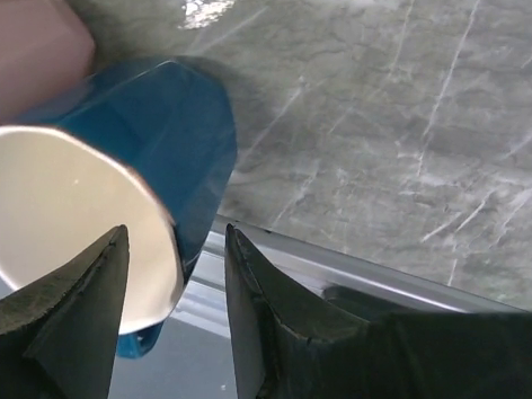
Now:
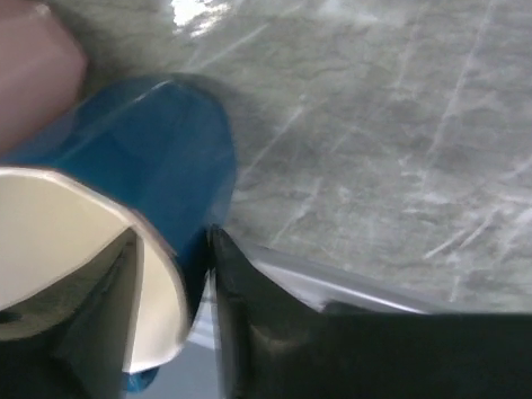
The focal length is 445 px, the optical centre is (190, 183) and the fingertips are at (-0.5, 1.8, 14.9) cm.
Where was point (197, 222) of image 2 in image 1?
[194, 194]
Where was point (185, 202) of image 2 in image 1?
[183, 173]
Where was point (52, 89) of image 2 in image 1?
[61, 65]
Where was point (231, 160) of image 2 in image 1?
[232, 141]
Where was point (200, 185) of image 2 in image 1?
[198, 160]
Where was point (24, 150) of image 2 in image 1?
[30, 112]
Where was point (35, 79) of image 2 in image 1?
[45, 57]
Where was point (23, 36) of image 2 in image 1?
[34, 17]
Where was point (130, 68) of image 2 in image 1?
[136, 51]
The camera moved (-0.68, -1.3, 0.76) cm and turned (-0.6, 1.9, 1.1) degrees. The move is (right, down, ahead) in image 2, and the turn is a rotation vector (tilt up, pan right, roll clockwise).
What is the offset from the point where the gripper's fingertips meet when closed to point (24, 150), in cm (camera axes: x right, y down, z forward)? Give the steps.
Same point in image 1: (30, 112)
Lens distortion: small
Without the rotation = (30, 112) rotated by (0.6, -1.9, -1.1) degrees = (11, 110)
Parallax in y = 110 - 150 = -40 px
Pixels from centre = 110 - 183 = -73 px
Depth = (focal length × move down - pixels from centre × move ahead) / parallax = (445 × (-1.3) - (-73) × 0.76) / (-40) = (-578.5 - (-55.48)) / (-40) = -523.02 / (-40) = 13.1 cm
Right of the camera = (x - centre x) × depth / focal length = (24 - 190) × 13.1 / 445 = -4.9 cm
Down from the camera = (y - centre y) × depth / focal length = (150 - 183) × 13.1 / 445 = -1.0 cm
From the fingertips = (right, down, depth) - fingertips = (-4.9, -1.0, 13.1) - (-0.5, 1.8, 14.9) = (-4.4, -2.8, -1.8) cm
Between the fingers? no
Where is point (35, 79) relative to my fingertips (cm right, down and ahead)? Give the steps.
Same point in image 1: (45, 57)
Lens distortion: small
Without the rotation = (45, 57) rotated by (0.6, -1.9, -1.1) degrees = (26, 53)
Parallax in y = 53 - 79 = -26 px
Pixels from centre = 53 - 183 = -130 px
Depth = (focal length × move down - pixels from centre × move ahead) / parallax = (445 × (-1.3) - (-130) × 0.76) / (-26) = (-578.5 - (-98.8)) / (-26) = -479.7 / (-26) = 18.4 cm
Right of the camera = (x - centre x) × depth / focal length = (35 - 190) × 18.4 / 445 = -6.4 cm
Down from the camera = (y - centre y) × depth / focal length = (79 - 183) × 18.4 / 445 = -4.3 cm
From the fingertips = (right, down, depth) - fingertips = (-6.4, -4.3, 18.4) - (-0.5, 1.8, 14.9) = (-5.9, -6.1, 3.5) cm
Between the fingers? no
